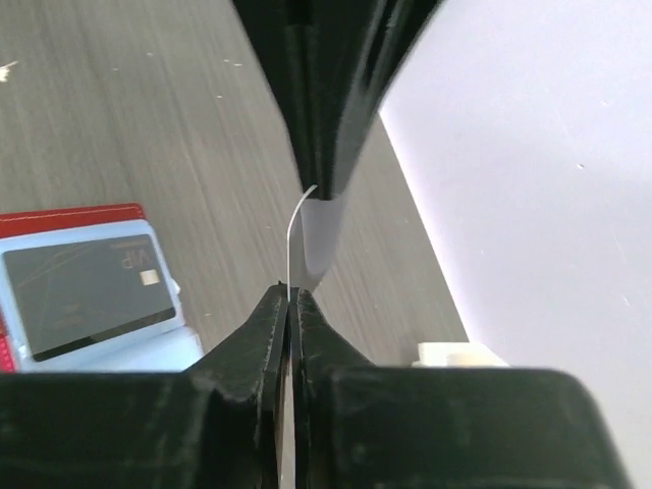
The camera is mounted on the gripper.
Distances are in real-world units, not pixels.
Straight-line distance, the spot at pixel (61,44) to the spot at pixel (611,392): 30 inches.
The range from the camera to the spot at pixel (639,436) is 25 inches.
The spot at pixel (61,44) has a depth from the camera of 11 inches.
